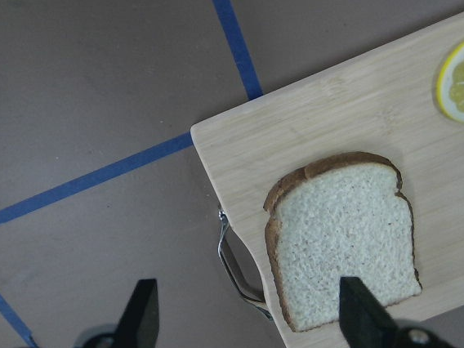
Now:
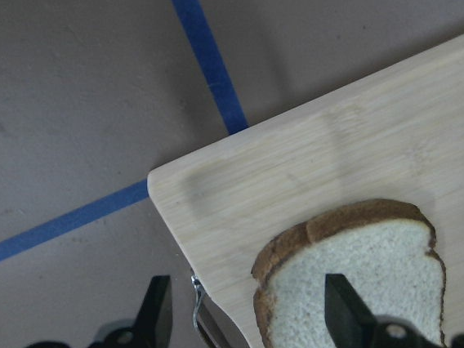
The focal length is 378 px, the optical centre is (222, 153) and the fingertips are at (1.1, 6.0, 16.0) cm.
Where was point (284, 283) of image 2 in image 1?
[288, 211]
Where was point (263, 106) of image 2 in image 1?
[273, 80]
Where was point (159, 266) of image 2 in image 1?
[194, 204]
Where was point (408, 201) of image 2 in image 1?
[382, 155]
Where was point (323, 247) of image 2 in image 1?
[316, 184]
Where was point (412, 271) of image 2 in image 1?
[386, 209]
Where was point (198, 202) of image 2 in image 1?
[226, 146]
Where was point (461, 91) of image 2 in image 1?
[415, 69]
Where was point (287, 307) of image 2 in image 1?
[290, 234]
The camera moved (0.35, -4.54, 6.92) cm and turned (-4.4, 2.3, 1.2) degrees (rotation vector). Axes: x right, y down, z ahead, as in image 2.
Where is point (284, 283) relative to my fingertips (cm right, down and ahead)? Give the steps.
Match in image 1: (288, 211)
Lens distortion: small
Corrected for the turn = (288, 211) rotated by (4.4, -2.3, -1.2) degrees = (273, 180)
Parallax in y = 180 - 283 = -103 px
Pixels from centre = 180 - 153 = 27 px
Depth = (focal length · move down - pixels from centre · move ahead) / parallax = (378 · (-4.54) - 27 · 6.92) / (-103) = (-1716.12 - 186.84) / (-103) = -1902.96 / (-103) = 18.5 cm
Right of the camera = (x - centre x) · depth / focal length = (284 - 222) · 18.5 / 378 = 3.0 cm
Down from the camera = (y - centre y) · depth / focal length = (283 - 153) · 18.5 / 378 = 6.4 cm
Offset = (right, down, depth) - fingertips = (3.0, 6.4, 18.5) - (1.1, 6.0, 16.0) = (1.9, 0.4, 2.5) cm
Would the fingertips close on that exact spot? no
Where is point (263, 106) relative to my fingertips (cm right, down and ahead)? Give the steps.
Match in image 1: (273, 80)
Lens distortion: small
Corrected for the turn = (273, 80) rotated by (4.4, -2.3, -1.2) degrees = (257, 49)
Parallax in y = 49 - 106 = -57 px
Pixels from centre = 49 - 153 = -104 px
Depth = (focal length · move down - pixels from centre · move ahead) / parallax = (378 · (-4.54) - (-104) · 6.92) / (-57) = (-1716.12 - (-719.68)) / (-57) = -996.44 / (-57) = 17.5 cm
Right of the camera = (x - centre x) · depth / focal length = (263 - 222) · 17.5 / 378 = 1.9 cm
Down from the camera = (y - centre y) · depth / focal length = (106 - 153) · 17.5 / 378 = -2.2 cm
Offset = (right, down, depth) - fingertips = (1.9, -2.2, 17.5) - (1.1, 6.0, 16.0) = (0.8, -8.2, 1.5) cm
Would the fingertips close on that exact spot? no
